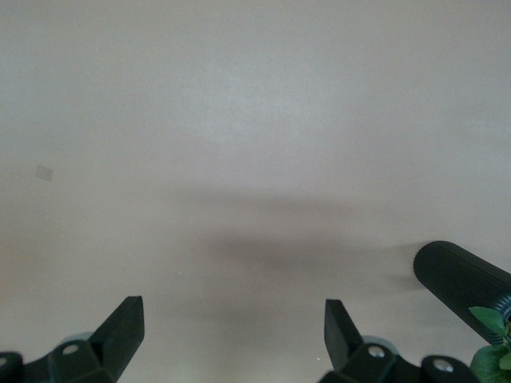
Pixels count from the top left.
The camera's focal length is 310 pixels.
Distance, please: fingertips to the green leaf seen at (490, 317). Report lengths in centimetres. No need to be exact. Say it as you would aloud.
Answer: Thirty-six centimetres
